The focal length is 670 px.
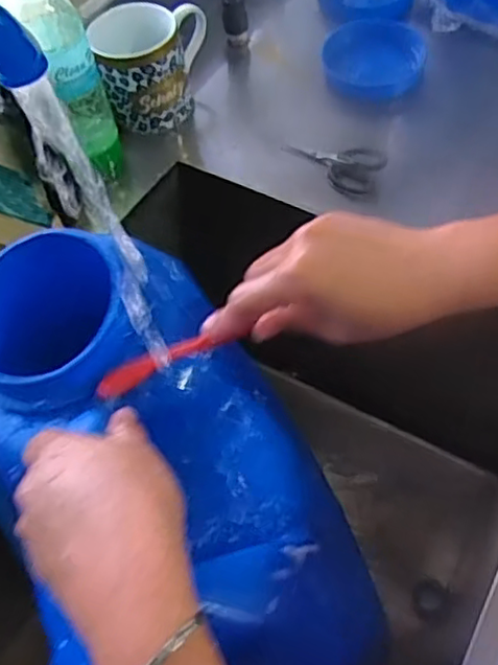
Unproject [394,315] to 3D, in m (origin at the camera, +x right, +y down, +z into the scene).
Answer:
(0.081, -0.010, 0.371)

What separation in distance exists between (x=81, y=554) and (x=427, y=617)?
0.606 metres

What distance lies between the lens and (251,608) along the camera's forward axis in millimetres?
339

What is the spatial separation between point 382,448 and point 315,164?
1.301 feet

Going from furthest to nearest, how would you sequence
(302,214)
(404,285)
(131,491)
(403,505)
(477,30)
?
1. (403,505)
2. (477,30)
3. (302,214)
4. (404,285)
5. (131,491)

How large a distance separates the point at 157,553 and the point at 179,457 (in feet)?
0.426

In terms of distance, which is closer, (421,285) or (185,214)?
(421,285)

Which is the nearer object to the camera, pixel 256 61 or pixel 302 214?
pixel 302 214

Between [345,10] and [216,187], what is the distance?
0.310 m

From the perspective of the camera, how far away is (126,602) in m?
0.279

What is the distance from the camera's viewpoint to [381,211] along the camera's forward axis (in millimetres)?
648

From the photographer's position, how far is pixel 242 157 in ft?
2.303

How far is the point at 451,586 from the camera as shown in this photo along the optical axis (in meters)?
0.796

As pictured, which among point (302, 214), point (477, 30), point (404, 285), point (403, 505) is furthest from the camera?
point (403, 505)

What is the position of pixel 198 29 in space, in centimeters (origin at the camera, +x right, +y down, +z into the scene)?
(-5.3, -32.0, 70.2)

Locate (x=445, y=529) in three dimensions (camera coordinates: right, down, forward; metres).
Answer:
(0.241, 0.241, 0.825)

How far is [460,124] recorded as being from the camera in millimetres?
692

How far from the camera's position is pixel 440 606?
789 millimetres

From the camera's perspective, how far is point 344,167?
2.148 feet

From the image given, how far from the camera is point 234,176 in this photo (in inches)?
26.55

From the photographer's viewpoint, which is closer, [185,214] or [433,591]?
[185,214]

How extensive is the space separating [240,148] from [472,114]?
9.97 inches

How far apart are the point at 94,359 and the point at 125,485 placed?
0.381ft
